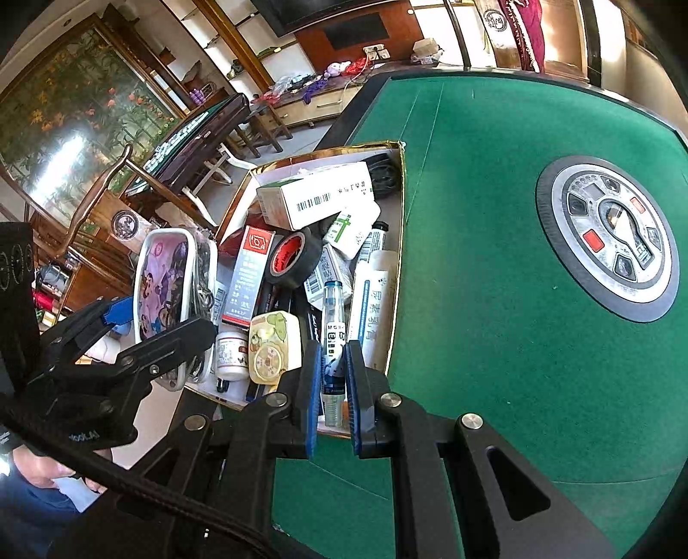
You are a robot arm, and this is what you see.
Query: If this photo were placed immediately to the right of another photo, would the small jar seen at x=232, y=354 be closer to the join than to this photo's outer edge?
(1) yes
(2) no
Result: 1
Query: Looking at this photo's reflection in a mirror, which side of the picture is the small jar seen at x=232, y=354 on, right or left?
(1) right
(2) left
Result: 1
